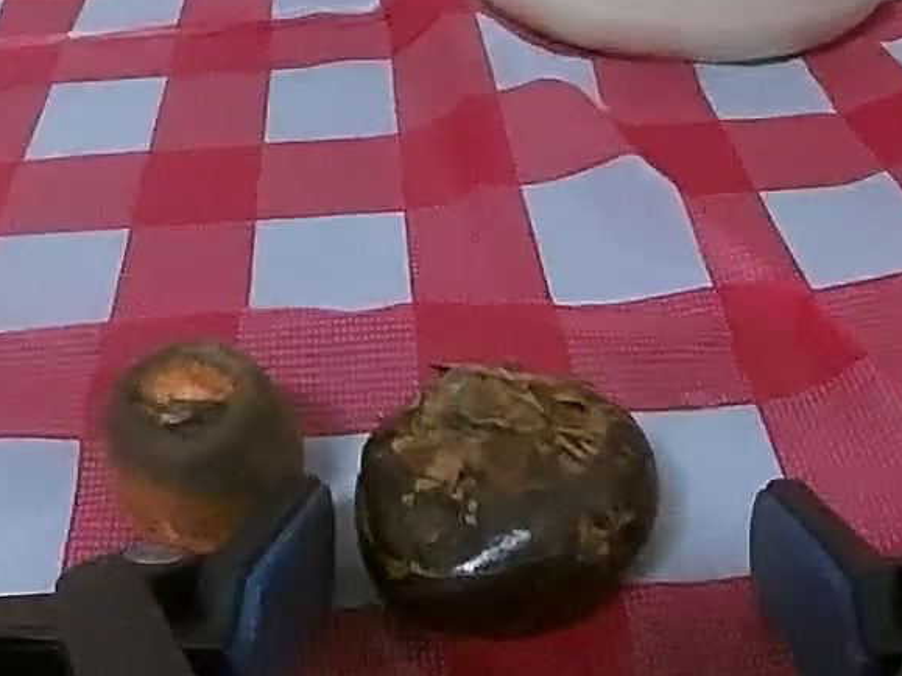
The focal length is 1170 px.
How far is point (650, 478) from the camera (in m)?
0.155
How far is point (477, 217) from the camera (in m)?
0.229
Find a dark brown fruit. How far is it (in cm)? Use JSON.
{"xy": [505, 499], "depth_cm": 14.4}
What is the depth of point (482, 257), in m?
0.220
